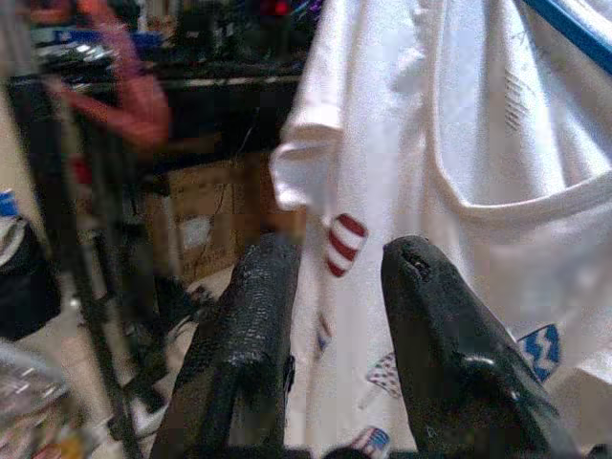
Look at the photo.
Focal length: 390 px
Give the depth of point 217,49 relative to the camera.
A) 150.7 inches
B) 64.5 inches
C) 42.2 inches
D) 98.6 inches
C
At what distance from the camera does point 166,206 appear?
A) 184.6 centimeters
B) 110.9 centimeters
B
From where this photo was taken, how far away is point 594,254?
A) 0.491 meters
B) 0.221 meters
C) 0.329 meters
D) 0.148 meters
B
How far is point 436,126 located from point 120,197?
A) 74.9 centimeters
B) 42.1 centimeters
A
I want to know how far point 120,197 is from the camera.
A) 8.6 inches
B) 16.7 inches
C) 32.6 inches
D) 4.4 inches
C
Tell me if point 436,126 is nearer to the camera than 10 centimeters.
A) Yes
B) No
B
